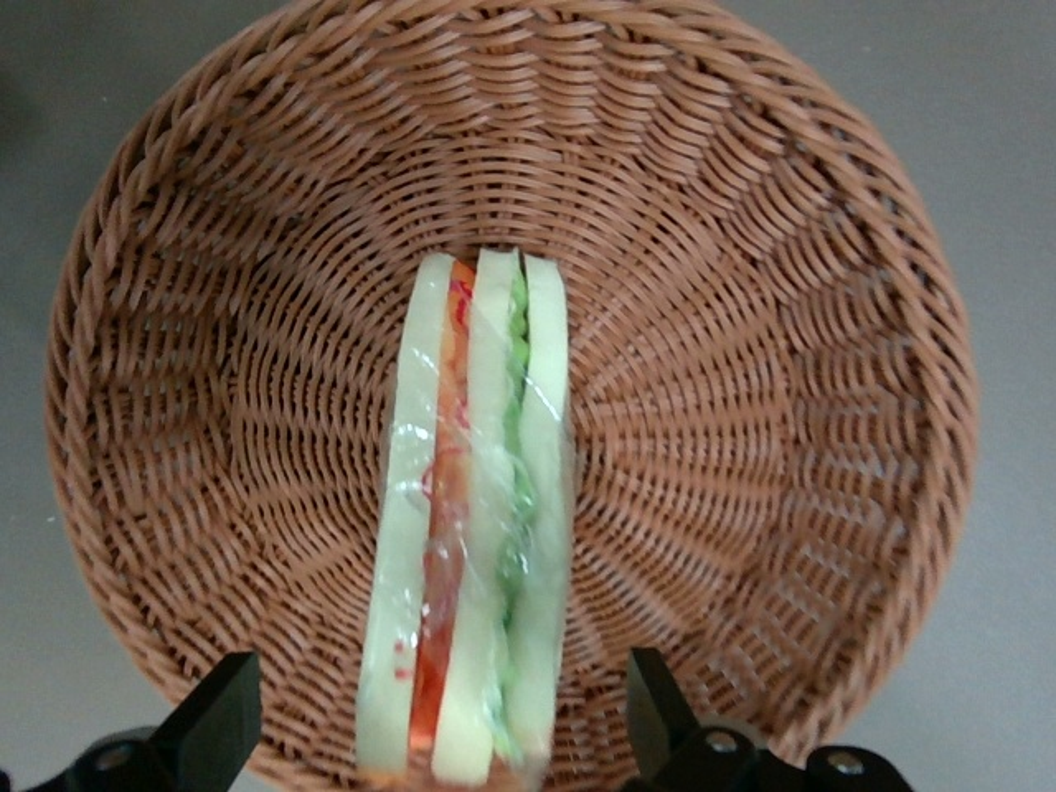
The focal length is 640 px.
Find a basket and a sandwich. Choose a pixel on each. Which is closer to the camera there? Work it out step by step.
Basket: pixel (791, 413), depth ≈ 23.4 cm
Sandwich: pixel (471, 527), depth ≈ 16.0 cm
Compare the depths: 16.0 < 23.4
Closer: sandwich
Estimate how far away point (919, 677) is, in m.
0.274
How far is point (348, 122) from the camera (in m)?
0.204
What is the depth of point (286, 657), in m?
0.248
